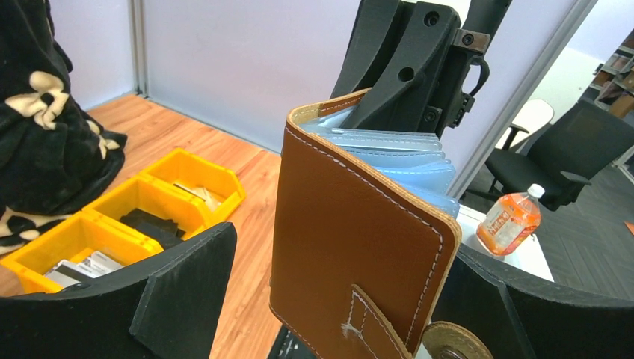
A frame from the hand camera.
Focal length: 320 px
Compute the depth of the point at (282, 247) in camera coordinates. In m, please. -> 0.133
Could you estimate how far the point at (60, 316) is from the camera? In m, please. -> 0.051
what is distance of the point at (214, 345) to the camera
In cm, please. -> 49.1
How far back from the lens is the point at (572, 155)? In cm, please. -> 214.7
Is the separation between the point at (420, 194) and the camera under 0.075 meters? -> Nope.
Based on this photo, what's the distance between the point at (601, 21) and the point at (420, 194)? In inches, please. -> 141.4
